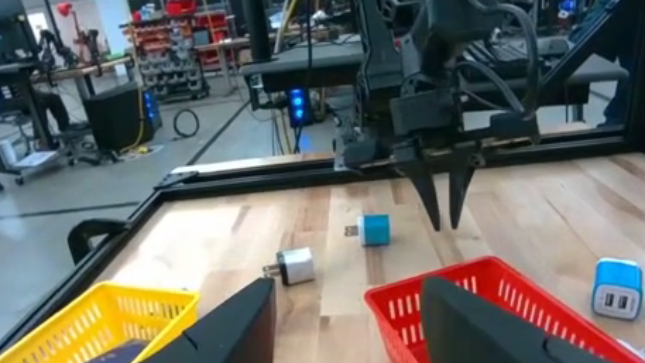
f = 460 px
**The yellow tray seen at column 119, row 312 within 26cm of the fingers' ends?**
no

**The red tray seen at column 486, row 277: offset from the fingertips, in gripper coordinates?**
right 12.5cm, down 11.2cm, forward 22.0cm

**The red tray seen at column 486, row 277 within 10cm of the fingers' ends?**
no

